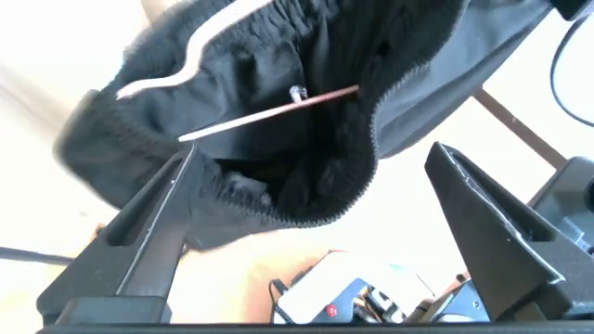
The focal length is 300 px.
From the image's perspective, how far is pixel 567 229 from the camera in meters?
0.408

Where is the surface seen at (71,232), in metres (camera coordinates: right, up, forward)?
(-0.764, -0.220, 1.037)

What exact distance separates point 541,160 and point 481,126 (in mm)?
320

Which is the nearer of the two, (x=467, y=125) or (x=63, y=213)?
(x=63, y=213)

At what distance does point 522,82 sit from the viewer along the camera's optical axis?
1382mm

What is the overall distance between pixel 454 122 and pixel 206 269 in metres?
1.359

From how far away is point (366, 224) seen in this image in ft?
4.289

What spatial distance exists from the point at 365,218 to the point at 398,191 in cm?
20.9

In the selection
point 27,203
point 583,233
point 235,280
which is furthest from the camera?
point 235,280

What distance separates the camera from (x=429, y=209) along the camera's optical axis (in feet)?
4.478

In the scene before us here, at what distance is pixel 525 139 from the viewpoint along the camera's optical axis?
1497 millimetres

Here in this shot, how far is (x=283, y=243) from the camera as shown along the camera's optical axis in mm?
1240

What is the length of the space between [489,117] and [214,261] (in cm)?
151.6

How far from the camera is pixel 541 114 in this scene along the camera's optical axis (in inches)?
55.00

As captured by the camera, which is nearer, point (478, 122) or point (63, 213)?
point (63, 213)

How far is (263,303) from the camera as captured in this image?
1169 mm

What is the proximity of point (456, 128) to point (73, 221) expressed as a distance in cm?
168.5

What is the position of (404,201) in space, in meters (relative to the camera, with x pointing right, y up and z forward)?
(0.500, -0.150, 1.363)

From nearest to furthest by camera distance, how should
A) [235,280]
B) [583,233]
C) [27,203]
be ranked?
[583,233] < [27,203] < [235,280]

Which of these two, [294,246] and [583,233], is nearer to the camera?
[583,233]

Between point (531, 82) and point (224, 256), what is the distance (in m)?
1.550

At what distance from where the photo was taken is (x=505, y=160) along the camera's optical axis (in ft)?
4.810

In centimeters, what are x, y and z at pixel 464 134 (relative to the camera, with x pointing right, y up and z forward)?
(86.1, 16.9, 151.2)
